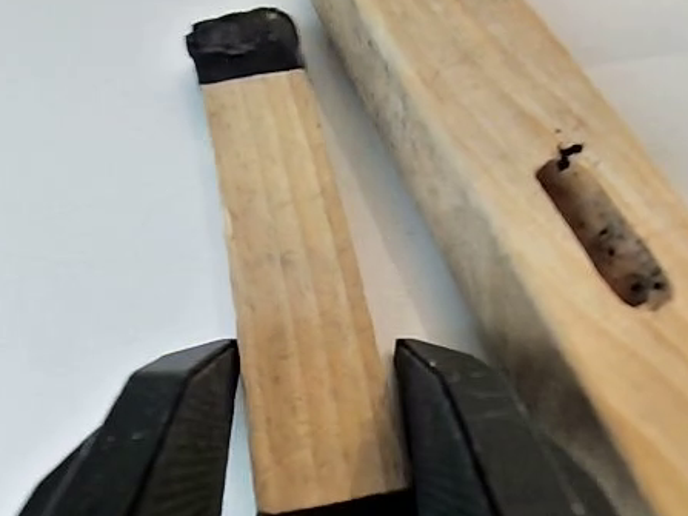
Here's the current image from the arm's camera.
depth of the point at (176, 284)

The point at (176, 284) sits about 10.3 cm away.

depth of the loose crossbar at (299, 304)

The loose crossbar at (299, 304) sits about 9.2 cm away.

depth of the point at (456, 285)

The point at (456, 285) sits about 10.7 cm away.

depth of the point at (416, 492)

The point at (416, 492) sits about 7.7 cm away.

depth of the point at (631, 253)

The point at (631, 253) sits about 8.3 cm away.

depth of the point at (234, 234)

The point at (234, 234) sits about 9.9 cm away.

